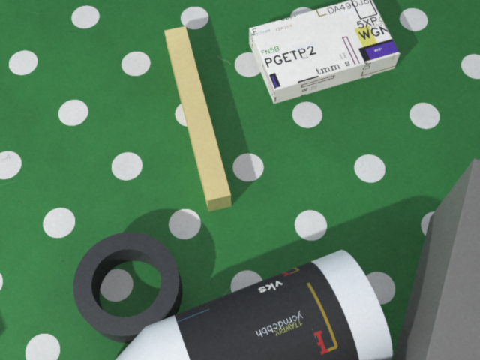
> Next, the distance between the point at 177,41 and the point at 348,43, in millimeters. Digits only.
93
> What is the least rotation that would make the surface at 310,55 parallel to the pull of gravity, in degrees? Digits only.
90
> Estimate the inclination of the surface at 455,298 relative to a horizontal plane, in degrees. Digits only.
0
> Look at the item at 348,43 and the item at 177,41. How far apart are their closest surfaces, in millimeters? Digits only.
34
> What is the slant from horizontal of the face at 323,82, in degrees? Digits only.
90
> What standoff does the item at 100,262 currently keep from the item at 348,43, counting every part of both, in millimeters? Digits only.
102
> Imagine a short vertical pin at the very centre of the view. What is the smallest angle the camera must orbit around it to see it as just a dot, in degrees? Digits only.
24
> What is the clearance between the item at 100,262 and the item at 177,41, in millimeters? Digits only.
31
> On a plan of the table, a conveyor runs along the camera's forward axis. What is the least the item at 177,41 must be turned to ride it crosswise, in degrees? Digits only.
76
